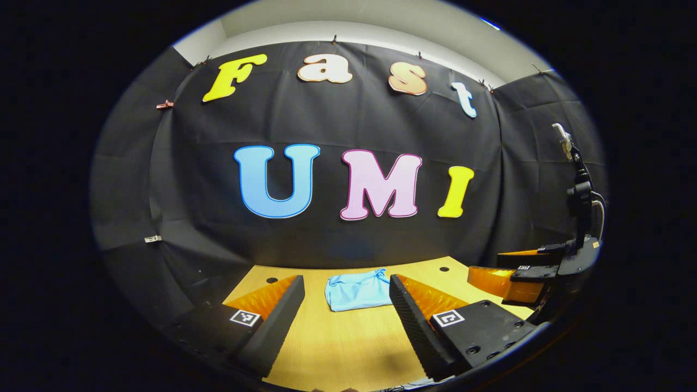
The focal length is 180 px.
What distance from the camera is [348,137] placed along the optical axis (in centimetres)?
64.3

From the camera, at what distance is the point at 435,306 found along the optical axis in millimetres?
80

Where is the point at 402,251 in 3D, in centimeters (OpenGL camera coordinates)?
(24.9, -28.6, -81.1)

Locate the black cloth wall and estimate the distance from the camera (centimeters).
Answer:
(348, 228), 72.1 centimeters

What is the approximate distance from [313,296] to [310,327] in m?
0.181

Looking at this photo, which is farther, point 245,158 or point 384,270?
point 384,270

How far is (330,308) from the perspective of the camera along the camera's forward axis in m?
0.506

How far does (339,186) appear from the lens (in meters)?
0.672

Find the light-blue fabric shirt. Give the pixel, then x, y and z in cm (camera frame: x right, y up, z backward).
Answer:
(355, 289), at (1.3, -41.7, -64.0)

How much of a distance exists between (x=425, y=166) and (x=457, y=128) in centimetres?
32.3

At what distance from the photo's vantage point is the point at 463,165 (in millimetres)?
752

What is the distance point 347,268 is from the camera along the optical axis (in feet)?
2.653

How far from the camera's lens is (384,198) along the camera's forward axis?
717 millimetres

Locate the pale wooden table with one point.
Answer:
(348,349)

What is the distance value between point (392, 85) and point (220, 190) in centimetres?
90.2

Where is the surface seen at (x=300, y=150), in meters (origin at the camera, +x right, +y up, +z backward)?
(-0.191, 0.208, -0.609)

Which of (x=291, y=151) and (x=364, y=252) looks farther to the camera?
(x=364, y=252)

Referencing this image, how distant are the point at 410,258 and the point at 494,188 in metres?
0.702

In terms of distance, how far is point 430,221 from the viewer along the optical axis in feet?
2.594
